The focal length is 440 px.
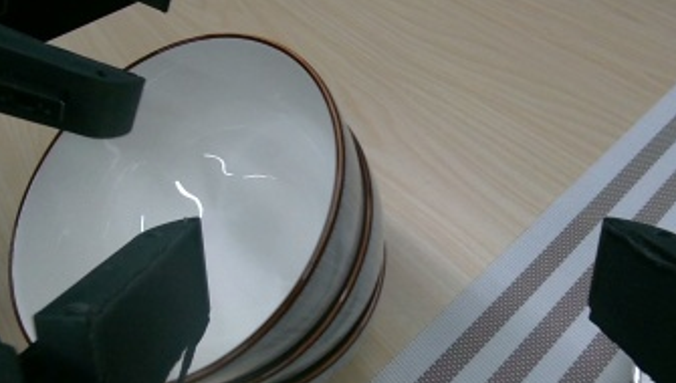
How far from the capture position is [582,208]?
9.80 inches

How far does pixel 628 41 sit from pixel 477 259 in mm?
238

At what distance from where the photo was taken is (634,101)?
0.296m

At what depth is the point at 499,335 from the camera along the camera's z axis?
8.33 inches

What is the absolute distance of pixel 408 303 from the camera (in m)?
0.226

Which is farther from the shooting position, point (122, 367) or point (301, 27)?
point (301, 27)

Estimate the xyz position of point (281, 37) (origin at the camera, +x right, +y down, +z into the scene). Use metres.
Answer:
(-0.047, -0.130, 0.377)

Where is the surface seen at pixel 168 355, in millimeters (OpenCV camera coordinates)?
(-29, 28, 75)

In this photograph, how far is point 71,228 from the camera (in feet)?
0.546

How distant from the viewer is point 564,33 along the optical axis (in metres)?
0.347

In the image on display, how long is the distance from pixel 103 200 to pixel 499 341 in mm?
188

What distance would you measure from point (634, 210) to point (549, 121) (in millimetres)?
80

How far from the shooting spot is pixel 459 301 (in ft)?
0.736

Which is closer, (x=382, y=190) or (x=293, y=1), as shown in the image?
(x=382, y=190)

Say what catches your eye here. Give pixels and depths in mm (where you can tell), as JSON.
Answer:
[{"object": "striped placemat", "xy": [582, 297]}, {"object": "wooden table", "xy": [499, 55], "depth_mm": 337}]

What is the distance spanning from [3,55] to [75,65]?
0.016m

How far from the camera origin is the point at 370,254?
147 millimetres

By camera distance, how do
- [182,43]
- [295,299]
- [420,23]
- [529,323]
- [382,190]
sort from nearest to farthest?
[295,299] → [182,43] → [529,323] → [382,190] → [420,23]
